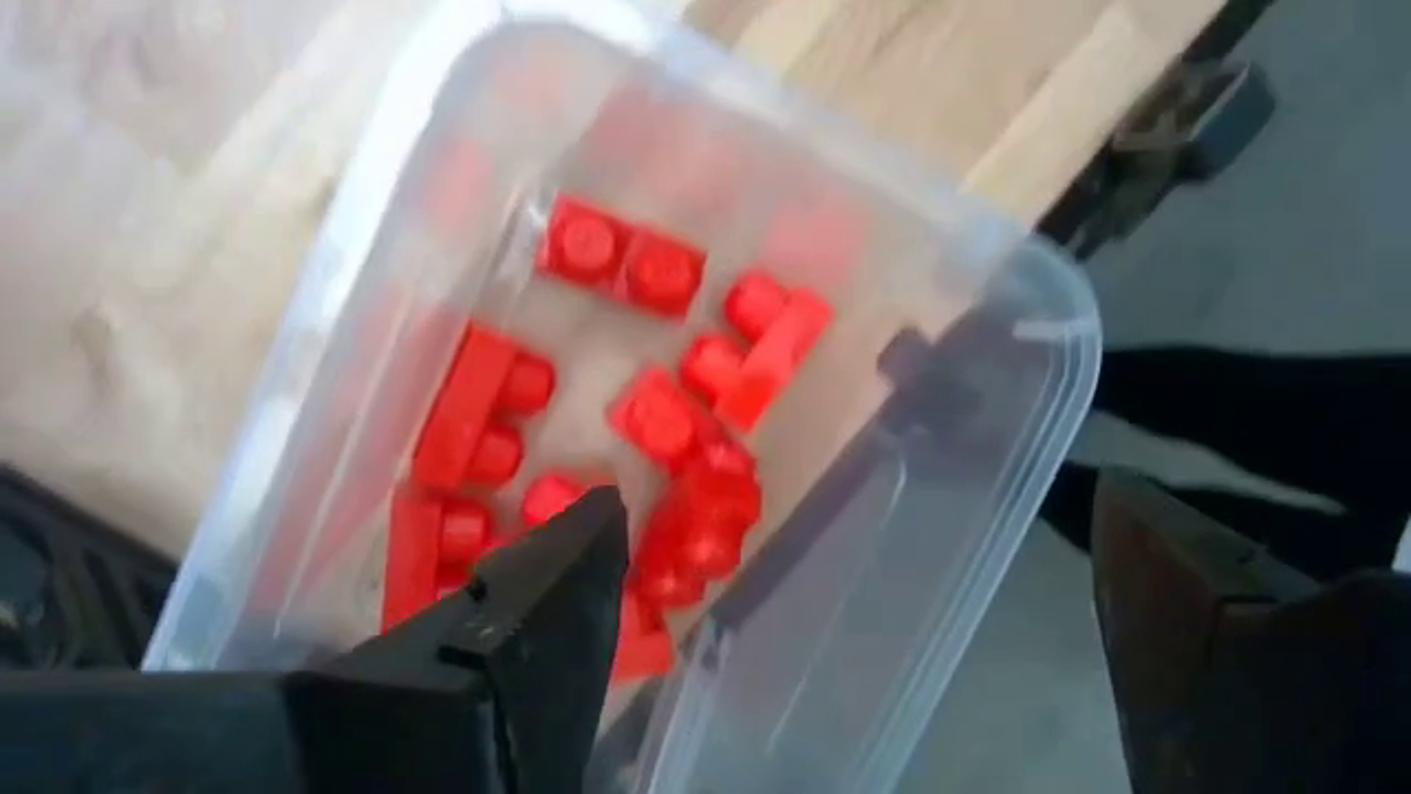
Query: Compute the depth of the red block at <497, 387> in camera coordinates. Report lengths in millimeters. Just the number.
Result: 270
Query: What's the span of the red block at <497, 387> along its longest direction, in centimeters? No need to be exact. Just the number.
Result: 6
